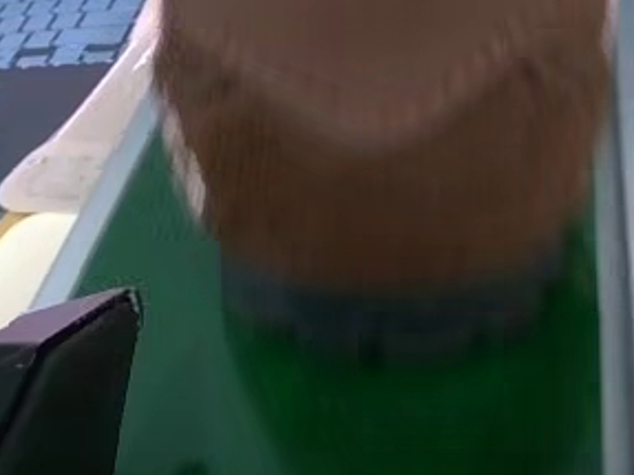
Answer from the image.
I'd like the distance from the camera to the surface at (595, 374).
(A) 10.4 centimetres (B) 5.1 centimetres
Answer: (A) 10.4 centimetres
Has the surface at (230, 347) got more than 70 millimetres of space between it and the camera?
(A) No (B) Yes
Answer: (B) Yes
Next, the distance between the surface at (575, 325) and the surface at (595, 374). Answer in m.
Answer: 0.007 metres
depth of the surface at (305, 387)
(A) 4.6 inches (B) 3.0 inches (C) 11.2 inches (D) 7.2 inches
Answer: (A) 4.6 inches
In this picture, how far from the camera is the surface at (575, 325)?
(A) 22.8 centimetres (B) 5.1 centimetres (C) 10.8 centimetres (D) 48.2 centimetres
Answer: (C) 10.8 centimetres
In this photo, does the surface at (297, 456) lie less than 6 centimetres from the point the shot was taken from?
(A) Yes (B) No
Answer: (B) No
